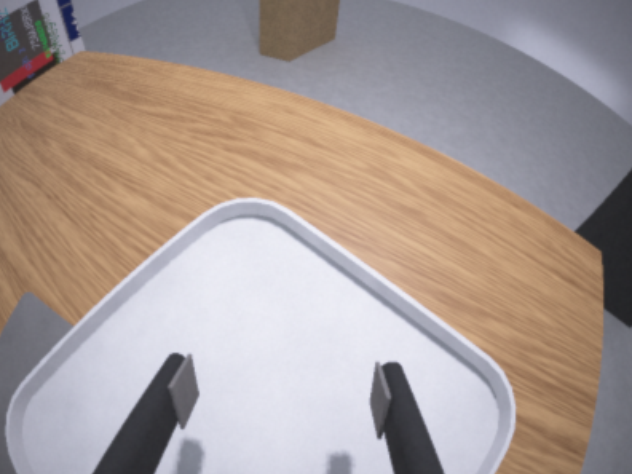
(1) Compute the distance along the gripper's forward axis from the finger tips to the tray seen at (262, 401). Round it.
Solution: 0.04 m
(2) Compute the distance along the gripper's forward axis from the finger tips to the spot at (142, 387). Round it.
Solution: 0.04 m
(3) Compute the distance along the gripper's forward axis from the finger tips to the spot at (505, 388). Round it.
Solution: 0.04 m
